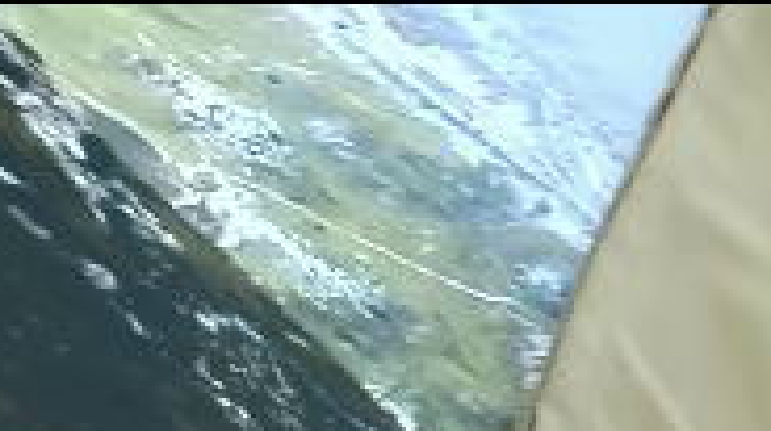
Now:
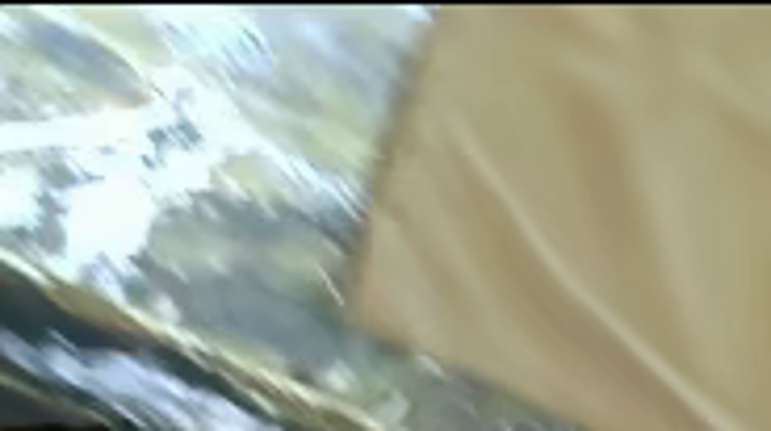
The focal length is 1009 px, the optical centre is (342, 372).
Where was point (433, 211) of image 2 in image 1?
[591, 409]
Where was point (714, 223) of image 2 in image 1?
out of view
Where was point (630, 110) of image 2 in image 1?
out of view
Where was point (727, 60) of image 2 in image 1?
out of view
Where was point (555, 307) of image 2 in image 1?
out of view
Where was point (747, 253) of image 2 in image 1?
out of view
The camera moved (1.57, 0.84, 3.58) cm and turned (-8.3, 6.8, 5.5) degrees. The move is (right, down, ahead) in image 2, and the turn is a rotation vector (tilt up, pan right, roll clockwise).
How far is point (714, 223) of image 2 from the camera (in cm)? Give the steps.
Same point in image 1: out of view, so can't triangulate
Depth by eye ≈ 42.7 cm
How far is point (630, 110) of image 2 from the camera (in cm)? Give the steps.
Same point in image 1: out of view, so can't triangulate
Depth by eye ≈ 40.8 cm
